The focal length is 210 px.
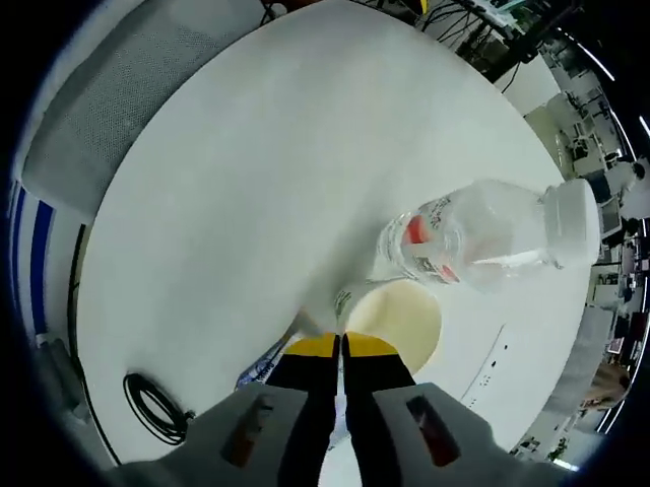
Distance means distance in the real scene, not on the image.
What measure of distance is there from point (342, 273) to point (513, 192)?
0.152 metres

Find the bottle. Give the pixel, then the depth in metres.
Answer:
[477, 244], 0.078 metres

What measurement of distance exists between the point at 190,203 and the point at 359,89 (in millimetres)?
230

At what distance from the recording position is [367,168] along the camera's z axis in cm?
20.7

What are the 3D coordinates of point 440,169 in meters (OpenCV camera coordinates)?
(0.122, -0.078, 0.223)

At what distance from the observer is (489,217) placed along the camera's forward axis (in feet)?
0.240

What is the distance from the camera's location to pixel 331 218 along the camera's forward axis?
7.69 inches

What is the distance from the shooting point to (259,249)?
0.595 feet

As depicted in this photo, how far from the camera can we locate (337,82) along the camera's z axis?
0.214 m

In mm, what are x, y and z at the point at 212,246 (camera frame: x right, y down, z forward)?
(-114, 10, 174)

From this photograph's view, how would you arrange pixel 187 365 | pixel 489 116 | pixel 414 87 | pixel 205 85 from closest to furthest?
1. pixel 187 365
2. pixel 205 85
3. pixel 414 87
4. pixel 489 116

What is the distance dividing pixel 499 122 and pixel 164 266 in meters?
0.541

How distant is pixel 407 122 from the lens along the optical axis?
223 mm

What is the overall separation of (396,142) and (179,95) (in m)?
0.289

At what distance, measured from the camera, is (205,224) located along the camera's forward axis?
174 mm

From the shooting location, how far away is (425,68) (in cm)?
24.7

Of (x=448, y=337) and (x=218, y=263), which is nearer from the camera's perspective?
(x=218, y=263)

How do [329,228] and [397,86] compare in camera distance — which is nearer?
[329,228]

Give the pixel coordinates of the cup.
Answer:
(398, 320)
